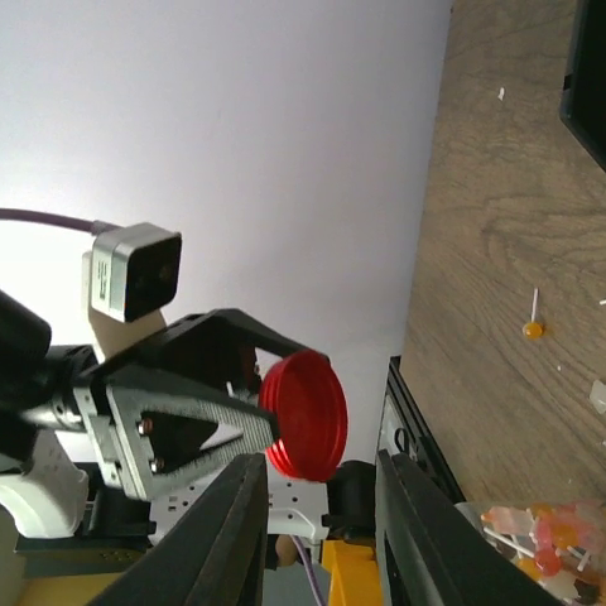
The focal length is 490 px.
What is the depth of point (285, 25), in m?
0.665
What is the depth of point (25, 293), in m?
0.761
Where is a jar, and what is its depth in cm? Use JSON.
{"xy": [586, 549], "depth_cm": 27.8}
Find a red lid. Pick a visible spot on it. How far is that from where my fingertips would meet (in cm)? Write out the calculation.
Where the fingertips would meet: at (321, 480), depth: about 9.5 cm
Red lid: at (299, 390), depth: about 25.7 cm
Ahead = object depth - fingertip depth = 25.7 - 9.5 = 16.2 cm
Right of the fingertips: about -0.9 cm
Down from the fingertips: about 1.1 cm
Distance = sqrt(ahead^2 + right^2 + down^2) = sqrt(16.2^2 + (-0.9)^2 + 1.1^2) = 16.3 cm
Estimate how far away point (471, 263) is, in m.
0.544
